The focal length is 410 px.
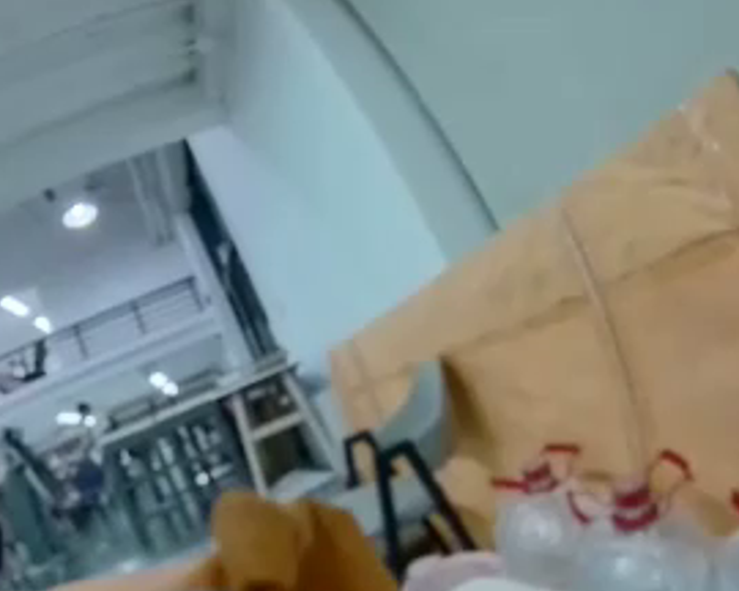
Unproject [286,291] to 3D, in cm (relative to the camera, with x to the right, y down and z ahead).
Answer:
(-54.6, -3.7, 274.2)

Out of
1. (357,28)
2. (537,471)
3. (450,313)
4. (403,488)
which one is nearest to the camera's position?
(537,471)

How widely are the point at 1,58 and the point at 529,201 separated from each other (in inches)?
90.93

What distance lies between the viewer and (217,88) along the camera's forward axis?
2.340m

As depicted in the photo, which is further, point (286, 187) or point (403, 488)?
point (286, 187)

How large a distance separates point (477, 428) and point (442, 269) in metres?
0.494

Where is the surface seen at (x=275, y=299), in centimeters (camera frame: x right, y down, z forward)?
(-68.9, 1.8, 303.4)

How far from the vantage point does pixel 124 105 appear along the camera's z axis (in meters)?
2.214

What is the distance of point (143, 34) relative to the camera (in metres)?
1.889

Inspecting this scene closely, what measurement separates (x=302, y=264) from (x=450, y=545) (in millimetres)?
1593

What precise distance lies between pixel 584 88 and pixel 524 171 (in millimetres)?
287

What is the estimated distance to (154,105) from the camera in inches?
90.20

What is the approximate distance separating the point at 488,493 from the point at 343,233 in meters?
1.139

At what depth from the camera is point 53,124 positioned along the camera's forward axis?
1.969 metres

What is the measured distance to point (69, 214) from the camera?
5.511 metres

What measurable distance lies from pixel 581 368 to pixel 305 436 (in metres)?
2.535

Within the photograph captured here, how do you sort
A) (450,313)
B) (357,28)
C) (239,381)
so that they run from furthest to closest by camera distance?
(239,381) > (357,28) > (450,313)

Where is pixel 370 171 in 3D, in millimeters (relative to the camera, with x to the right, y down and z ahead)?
(13, -420, 1435)

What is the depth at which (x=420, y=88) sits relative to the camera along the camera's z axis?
1.395 meters

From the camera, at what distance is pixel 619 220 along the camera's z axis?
2.430 ft

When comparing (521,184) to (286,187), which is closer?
(521,184)

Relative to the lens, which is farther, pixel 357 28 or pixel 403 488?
pixel 357 28

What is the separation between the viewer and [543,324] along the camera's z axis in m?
0.959
